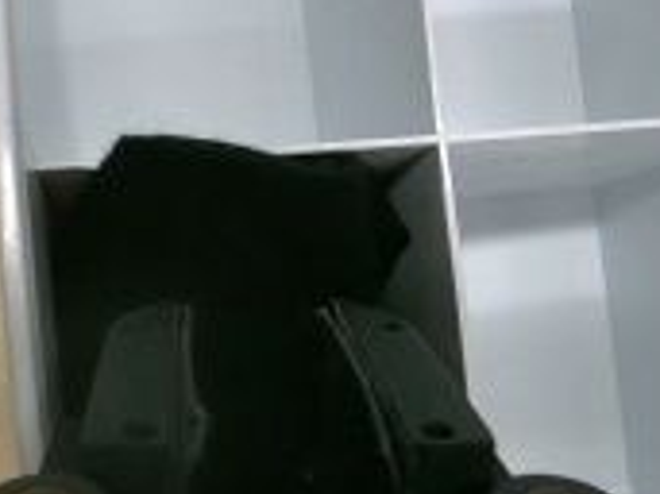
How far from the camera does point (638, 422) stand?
190 mm

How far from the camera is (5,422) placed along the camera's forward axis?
15.6cm

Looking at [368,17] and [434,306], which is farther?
[368,17]

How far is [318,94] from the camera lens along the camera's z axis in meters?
0.179

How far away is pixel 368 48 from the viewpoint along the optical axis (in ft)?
0.499

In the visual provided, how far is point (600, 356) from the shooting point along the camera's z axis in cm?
19.5

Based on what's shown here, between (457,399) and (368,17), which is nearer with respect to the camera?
(457,399)

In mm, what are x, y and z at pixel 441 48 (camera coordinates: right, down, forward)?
(23, -43, 194)

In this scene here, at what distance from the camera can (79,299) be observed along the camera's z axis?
0.105 metres

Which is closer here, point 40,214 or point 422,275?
point 40,214

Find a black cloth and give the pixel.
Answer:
[245, 418]

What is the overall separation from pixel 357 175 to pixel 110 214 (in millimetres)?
39

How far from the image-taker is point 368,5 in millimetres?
151

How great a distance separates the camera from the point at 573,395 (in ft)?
0.632

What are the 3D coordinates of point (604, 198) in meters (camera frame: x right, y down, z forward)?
(0.058, -0.010, 0.196)

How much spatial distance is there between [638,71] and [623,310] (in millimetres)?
49
